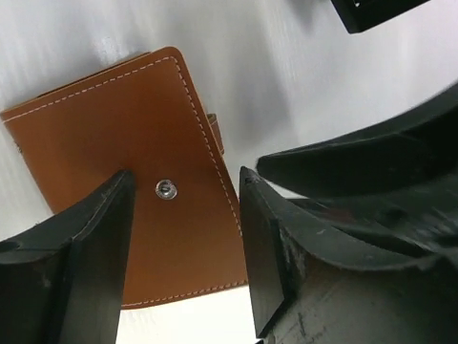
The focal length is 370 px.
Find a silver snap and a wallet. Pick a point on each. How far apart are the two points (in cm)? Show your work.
Silver snap: at (166, 191), depth ≈ 15.8 cm
Wallet: at (135, 116), depth ≈ 15.0 cm
Offset across the image ≈ 3.4 cm
Depth offset = 15.8 − 15.0 = 0.8 cm
Straight-line distance = √(offset across the image² + depth offset²) = √(3.4² + 0.8²) = 3.5 cm
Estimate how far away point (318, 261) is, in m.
0.060
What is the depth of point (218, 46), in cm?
20.0
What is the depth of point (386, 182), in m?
0.174
